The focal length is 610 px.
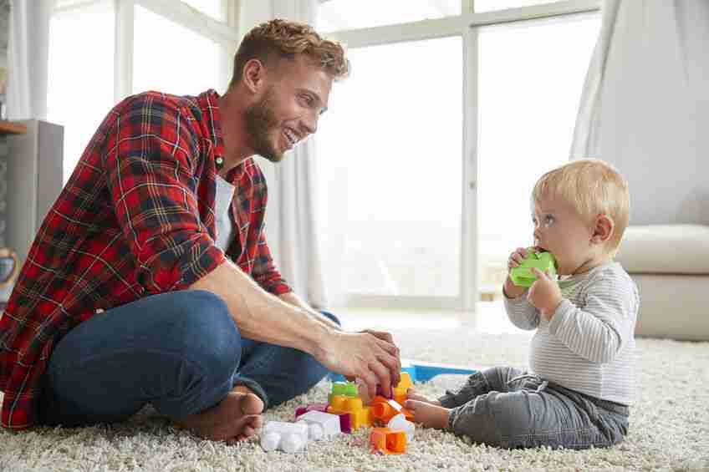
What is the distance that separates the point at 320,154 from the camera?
14.0 ft

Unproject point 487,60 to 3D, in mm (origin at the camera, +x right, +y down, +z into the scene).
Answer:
(894, -1185, 4090)

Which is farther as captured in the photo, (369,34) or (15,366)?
(369,34)

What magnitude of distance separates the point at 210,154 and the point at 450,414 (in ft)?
2.08

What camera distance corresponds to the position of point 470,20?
13.0 feet

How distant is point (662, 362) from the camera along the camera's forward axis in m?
1.91

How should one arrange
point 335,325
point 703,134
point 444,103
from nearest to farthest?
point 335,325, point 703,134, point 444,103

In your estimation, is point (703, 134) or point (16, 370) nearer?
point (16, 370)

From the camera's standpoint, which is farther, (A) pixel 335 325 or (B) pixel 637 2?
(B) pixel 637 2

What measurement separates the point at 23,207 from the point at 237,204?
159 centimetres

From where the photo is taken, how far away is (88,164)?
3.32ft

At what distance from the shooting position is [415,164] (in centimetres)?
421

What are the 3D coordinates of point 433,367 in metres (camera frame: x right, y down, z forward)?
(0.21, 0.34, 1.58)

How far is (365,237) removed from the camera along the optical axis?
171 inches

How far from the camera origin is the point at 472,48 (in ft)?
13.1

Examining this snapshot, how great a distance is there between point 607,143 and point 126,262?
3236mm

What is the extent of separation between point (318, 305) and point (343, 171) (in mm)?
992

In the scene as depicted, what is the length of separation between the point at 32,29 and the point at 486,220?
9.67 feet

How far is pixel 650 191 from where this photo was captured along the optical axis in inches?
139

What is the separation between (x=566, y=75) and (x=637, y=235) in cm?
173

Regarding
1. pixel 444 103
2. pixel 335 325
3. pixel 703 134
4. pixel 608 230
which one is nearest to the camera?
pixel 608 230

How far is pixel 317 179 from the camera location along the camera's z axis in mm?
4105

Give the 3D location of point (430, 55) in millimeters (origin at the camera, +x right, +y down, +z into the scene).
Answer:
(520, -1242, 4168)
